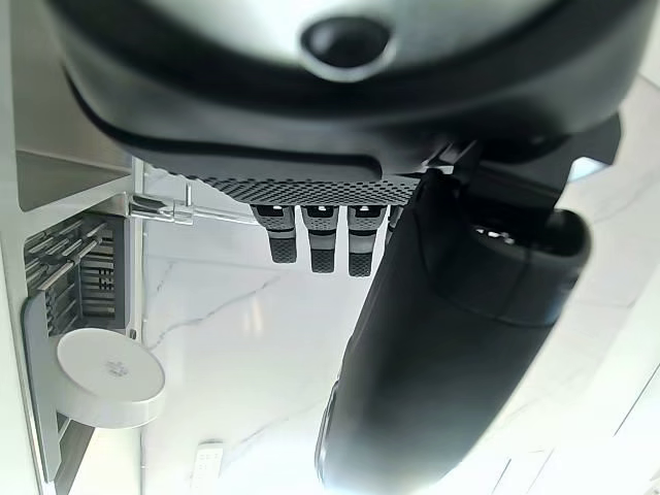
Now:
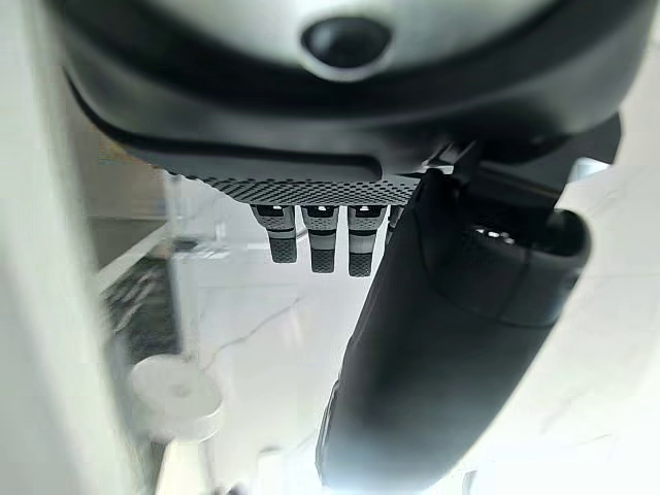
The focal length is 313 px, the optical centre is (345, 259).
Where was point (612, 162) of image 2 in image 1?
on the gripper
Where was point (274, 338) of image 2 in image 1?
[234, 323]
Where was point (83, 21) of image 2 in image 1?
on the gripper
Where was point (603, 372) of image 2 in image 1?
[553, 393]
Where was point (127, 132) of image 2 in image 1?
on the gripper
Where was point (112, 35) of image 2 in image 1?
on the gripper
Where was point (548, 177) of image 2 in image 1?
on the gripper
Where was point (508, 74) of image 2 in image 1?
on the gripper
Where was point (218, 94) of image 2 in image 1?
on the gripper
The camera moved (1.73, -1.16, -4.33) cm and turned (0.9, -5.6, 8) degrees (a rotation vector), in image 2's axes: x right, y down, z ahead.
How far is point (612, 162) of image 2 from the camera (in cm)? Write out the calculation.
In image 1: it moves with the camera, so can't triangulate
Estimated depth ≈ 5.6 cm
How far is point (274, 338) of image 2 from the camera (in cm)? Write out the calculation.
In image 1: (234, 323)
Lens distortion: small
Without the rotation = (234, 323) rotated by (-0.9, 5.6, -8) degrees = (277, 339)
Disparity in x = 277 - 274 = 3 px, too small to triangulate
Estimated depth ≈ 90.7 cm
